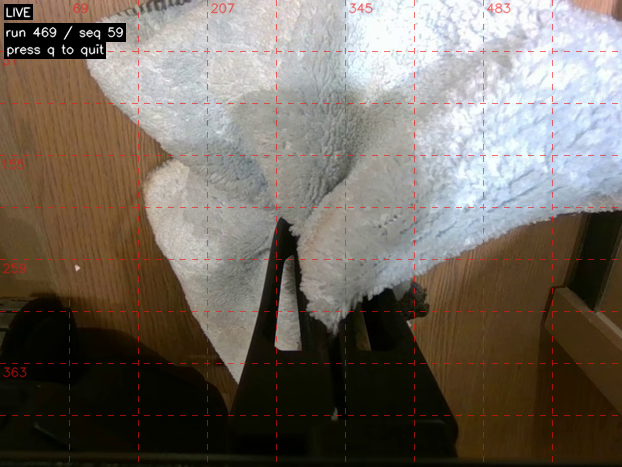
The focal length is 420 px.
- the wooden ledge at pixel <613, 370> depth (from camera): 333 millimeters
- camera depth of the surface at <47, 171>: 431 millimeters
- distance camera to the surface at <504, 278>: 395 millimeters
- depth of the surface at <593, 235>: 363 millimeters
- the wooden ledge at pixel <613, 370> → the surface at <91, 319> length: 541 millimeters
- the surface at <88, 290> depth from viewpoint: 492 millimeters
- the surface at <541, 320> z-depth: 411 millimeters
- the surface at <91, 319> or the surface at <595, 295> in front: the surface at <595, 295>
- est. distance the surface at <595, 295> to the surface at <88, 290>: 529 millimeters
